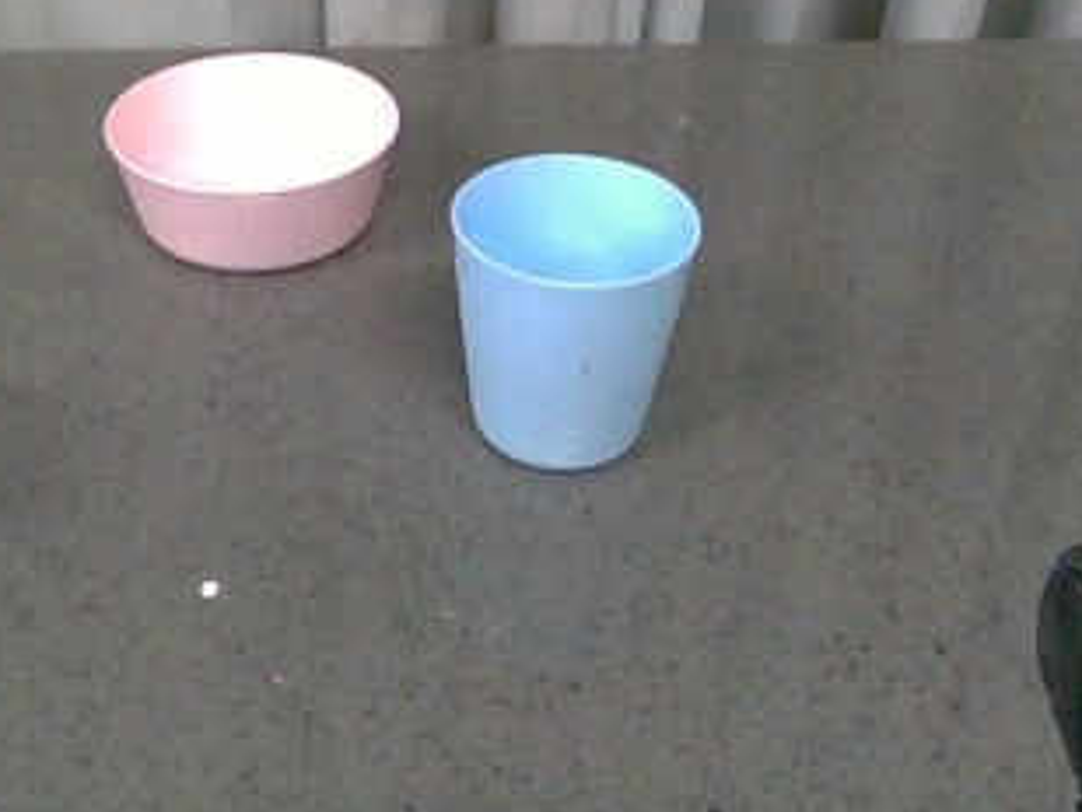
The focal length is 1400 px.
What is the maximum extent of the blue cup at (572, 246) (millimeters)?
104 mm.
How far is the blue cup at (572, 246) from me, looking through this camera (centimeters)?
47.7 cm.
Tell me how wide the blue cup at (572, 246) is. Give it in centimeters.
6.5 cm.
